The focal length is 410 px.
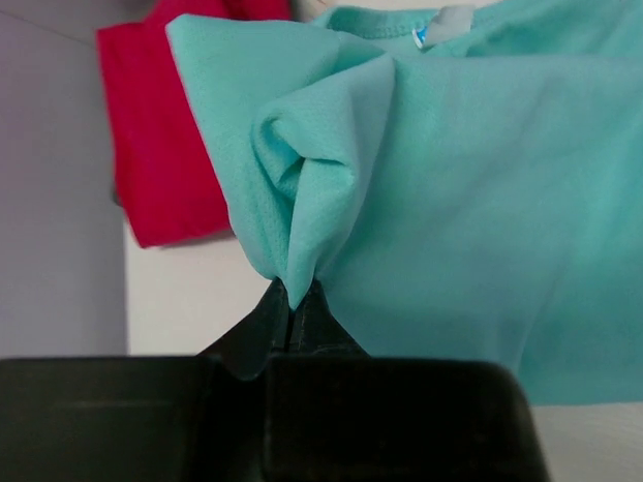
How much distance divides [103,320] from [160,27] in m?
0.328

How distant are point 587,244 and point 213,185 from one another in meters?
0.232

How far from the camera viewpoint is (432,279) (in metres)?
0.176

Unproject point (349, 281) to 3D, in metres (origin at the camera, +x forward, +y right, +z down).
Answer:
(0.158, 0.011, 0.016)

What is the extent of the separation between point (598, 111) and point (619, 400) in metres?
0.143

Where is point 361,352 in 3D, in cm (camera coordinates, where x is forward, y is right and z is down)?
(8.4, 0.8, 2.3)

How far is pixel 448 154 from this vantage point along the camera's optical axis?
169 mm

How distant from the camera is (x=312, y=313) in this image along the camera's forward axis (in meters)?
0.106

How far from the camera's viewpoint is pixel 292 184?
0.126 meters

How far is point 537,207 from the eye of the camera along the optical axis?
0.619 ft

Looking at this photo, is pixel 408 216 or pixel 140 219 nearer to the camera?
pixel 408 216

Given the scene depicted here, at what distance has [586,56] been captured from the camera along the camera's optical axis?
0.186m

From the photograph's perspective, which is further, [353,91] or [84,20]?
[84,20]

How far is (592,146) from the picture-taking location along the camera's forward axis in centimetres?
18.8

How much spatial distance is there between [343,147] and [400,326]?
85 millimetres

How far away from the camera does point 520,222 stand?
0.615 feet

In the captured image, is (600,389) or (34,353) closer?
(600,389)

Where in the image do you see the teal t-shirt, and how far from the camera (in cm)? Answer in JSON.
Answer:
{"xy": [477, 198], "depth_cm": 17.9}
